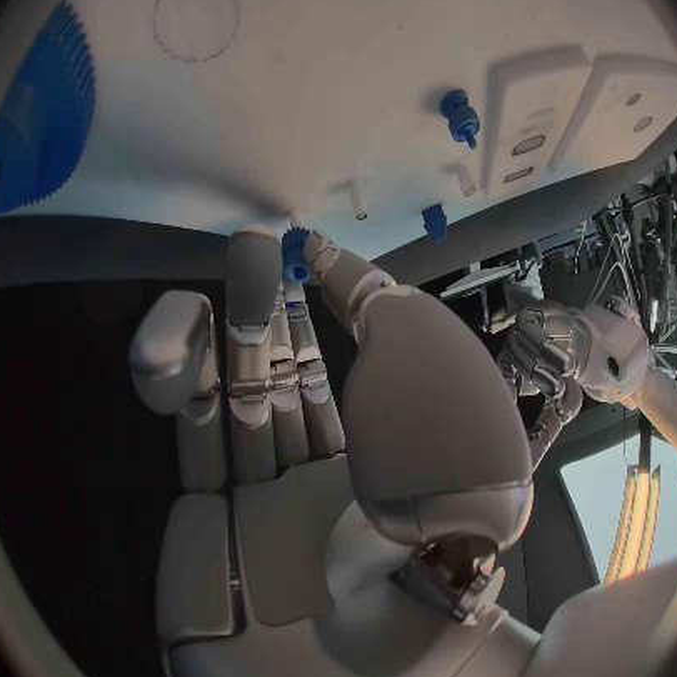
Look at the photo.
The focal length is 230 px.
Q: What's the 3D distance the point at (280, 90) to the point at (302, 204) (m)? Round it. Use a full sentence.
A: The vector from the point at (280, 90) to the point at (302, 204) has a length of 0.07 m.
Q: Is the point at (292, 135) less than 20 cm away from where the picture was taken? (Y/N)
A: Y
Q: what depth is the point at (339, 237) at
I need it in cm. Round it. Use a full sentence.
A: The distance between the lens and the point at (339, 237) is 20 cm.
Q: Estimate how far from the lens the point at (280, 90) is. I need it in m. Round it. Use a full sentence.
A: The z-distance from the camera to the point at (280, 90) is 0.06 m.
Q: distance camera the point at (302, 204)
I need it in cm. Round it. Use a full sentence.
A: The point at (302, 204) has a depth from the camera of 13 cm.
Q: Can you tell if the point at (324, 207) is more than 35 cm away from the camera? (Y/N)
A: N
